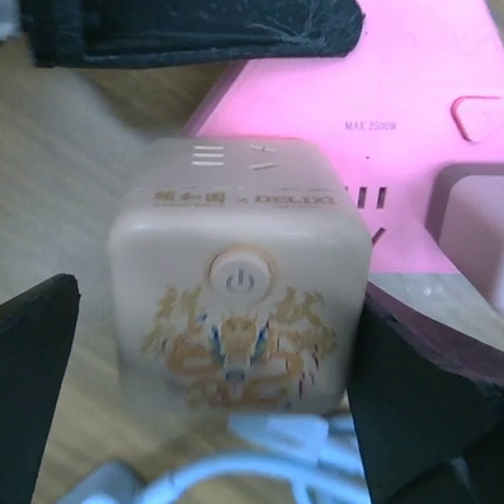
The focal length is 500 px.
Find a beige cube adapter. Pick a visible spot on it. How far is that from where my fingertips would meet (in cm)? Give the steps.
Where the fingertips would meet: at (203, 283), depth ≈ 14.9 cm
Beige cube adapter: at (239, 243), depth ≈ 10.0 cm
Ahead = object depth - fingertip depth = 10.0 - 14.9 = -4.9 cm
Right of the fingertips ≈ 0.9 cm
Down from the fingertips ≈ -1.4 cm
Distance = √(ahead² + right² + down²) = √((-4.9)² + 0.9² + (-1.4)²) = 5.2 cm
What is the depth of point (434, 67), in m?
0.140
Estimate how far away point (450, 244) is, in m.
0.145
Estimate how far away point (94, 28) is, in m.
0.106
